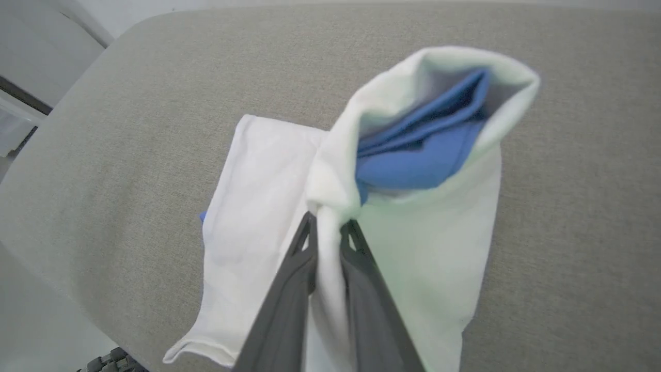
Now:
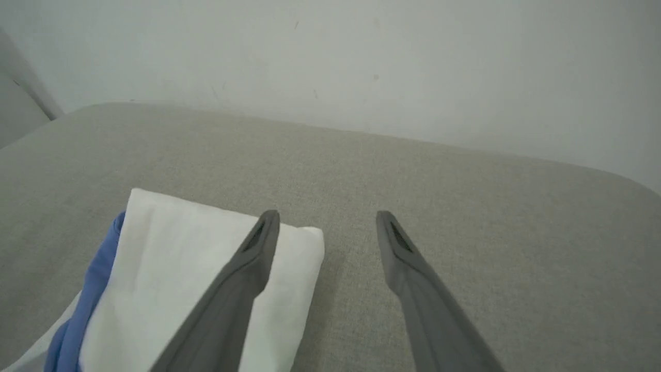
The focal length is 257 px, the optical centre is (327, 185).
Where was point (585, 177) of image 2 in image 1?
out of view
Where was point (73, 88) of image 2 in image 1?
[114, 9]
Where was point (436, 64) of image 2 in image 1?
out of view
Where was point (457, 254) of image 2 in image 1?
[575, 145]
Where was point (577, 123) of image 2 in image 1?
out of view
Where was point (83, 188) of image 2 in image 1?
[155, 106]
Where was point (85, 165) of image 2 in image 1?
[150, 83]
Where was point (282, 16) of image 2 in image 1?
out of view
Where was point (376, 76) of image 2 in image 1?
out of view
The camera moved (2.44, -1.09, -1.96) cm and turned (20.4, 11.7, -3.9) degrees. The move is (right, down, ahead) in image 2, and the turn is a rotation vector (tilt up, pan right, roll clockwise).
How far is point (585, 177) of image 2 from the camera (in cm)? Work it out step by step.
Same point in image 1: out of view, so can't triangulate
Estimated depth ≈ 32.8 cm
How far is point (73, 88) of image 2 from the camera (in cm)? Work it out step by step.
Same point in image 1: (114, 9)
Lens distortion: too large to triangulate
Estimated depth ≈ 80.3 cm
